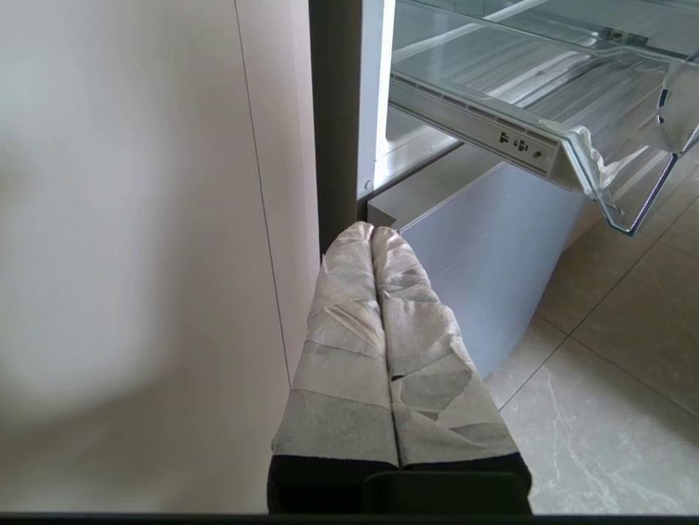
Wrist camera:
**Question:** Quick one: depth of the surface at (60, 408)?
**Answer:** It's roughly 0.418 meters from the lens.

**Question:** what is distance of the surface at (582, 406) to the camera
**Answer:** 1.324 meters from the camera.

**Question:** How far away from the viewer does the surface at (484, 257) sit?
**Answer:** About 0.725 meters from the camera.

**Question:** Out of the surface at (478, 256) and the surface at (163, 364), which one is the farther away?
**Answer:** I think the surface at (478, 256).

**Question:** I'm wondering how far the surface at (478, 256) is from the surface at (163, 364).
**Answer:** 0.450 meters

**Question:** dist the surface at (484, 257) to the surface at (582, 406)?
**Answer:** About 0.835 meters apart.

